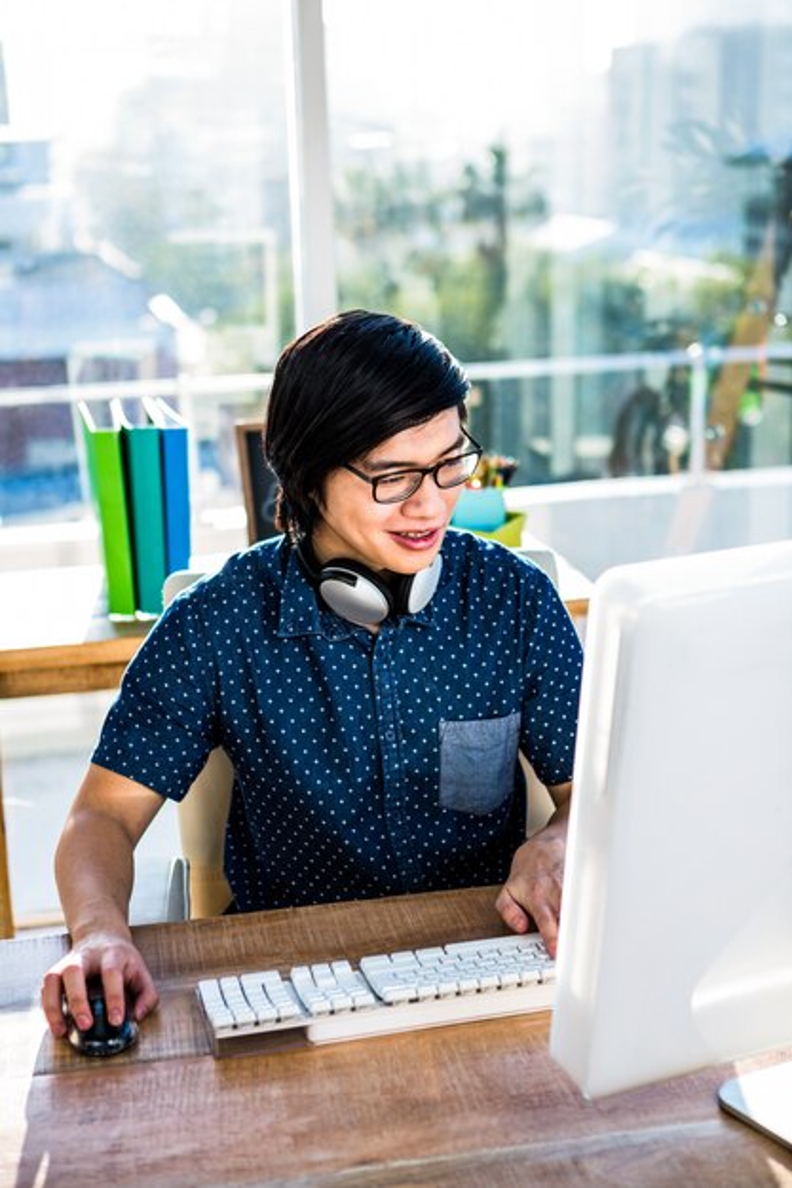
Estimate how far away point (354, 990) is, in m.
1.279
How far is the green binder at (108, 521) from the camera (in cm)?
242.4
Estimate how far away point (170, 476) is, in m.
2.420
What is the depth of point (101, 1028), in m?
1.249
